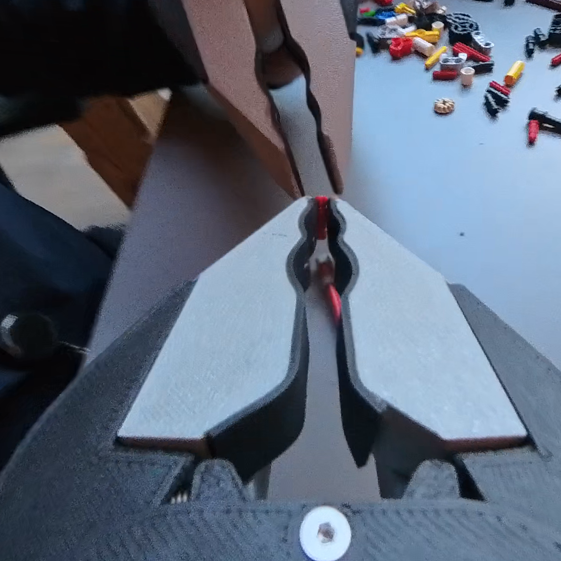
| further back: the point at (299, 268) or the point at (392, 335) | The point at (299, 268) |
| camera depth of the point at (2, 229) | 28.2 cm |
| the point at (483, 74) distance from lens | 25.1 cm |
| distance from camera to the point at (447, 108) | 24.0 cm |
| the point at (392, 335) / the point at (447, 108) distance | 21.3 cm |
